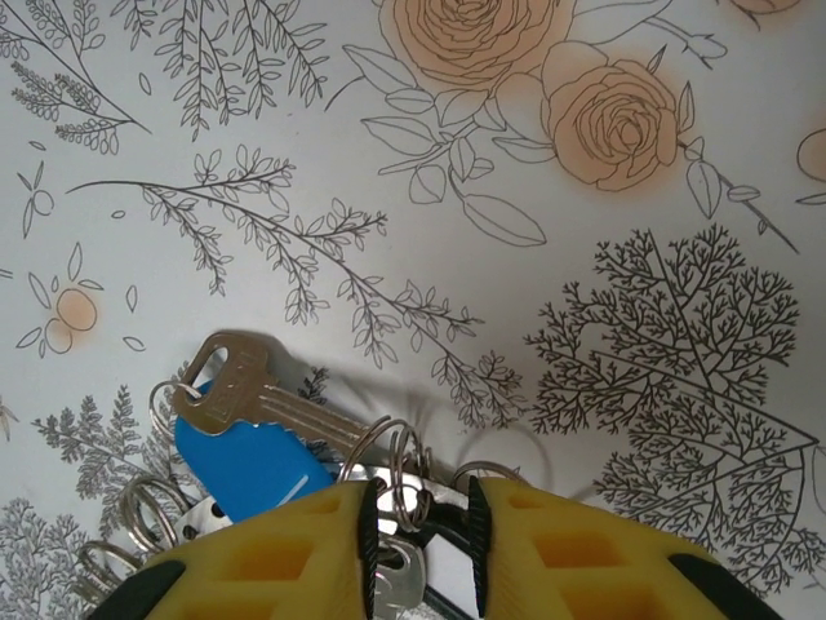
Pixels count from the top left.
To make the silver key seen at 400,587's bounding box enclose the blue-headed key seen at 253,465 as well, do you extend it on the left or right side? left
Suppose a hand passes sideways just in front of the lens, blocking the silver key seen at 400,587 earlier than the blue-headed key seen at 253,465. From which side, right or left, did it enter? right
